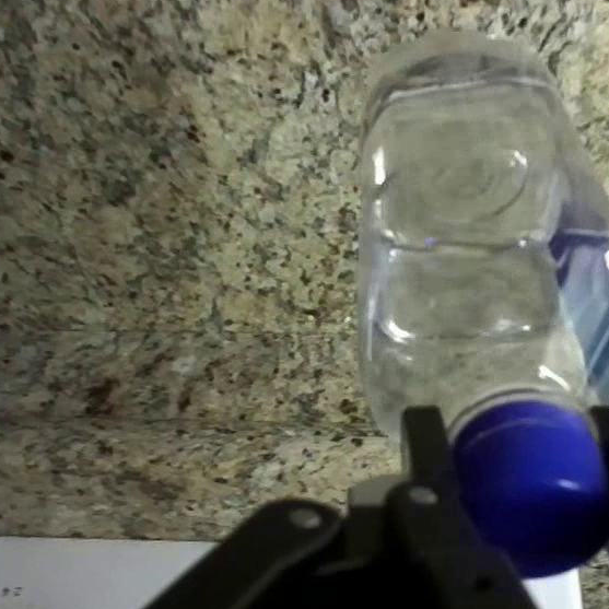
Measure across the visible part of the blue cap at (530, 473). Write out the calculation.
Real span ≈ 3.3 cm
Opposite edges: (512, 401), (555, 573)
Span in the image = √((555 − 512)² + (573 − 401)²) = 177 px
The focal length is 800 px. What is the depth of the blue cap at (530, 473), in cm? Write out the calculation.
Distance = focal length × real span ÷ span in the image = 800 × 3.3 ÷ 177 = 14.9 cm
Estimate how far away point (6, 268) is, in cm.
49.9
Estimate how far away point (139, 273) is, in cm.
49.8
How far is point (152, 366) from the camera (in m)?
0.51
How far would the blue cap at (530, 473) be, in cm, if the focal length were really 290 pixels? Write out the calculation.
Distance = focal length × real span ÷ span in the image = 290 × 3.3 ÷ 177 = 5.4 cm
